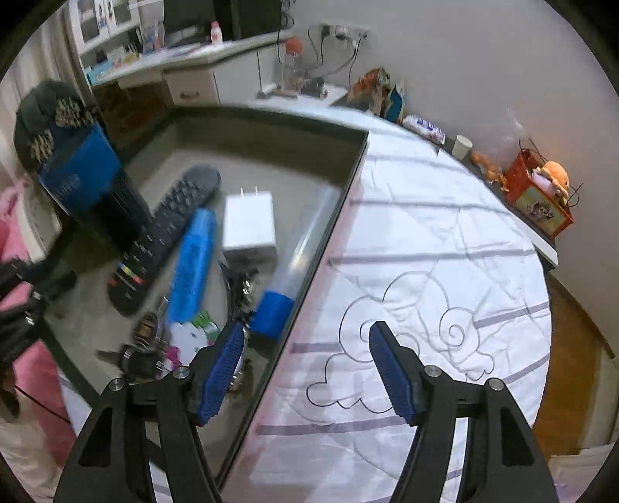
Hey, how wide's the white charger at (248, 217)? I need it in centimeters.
3.1 centimeters
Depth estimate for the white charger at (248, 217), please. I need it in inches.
5.7 inches
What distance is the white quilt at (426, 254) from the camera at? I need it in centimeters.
16.4 centimeters
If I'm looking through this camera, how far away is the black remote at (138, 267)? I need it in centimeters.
13.6 centimeters
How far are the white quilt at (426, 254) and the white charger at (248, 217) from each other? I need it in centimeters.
13.0 centimeters
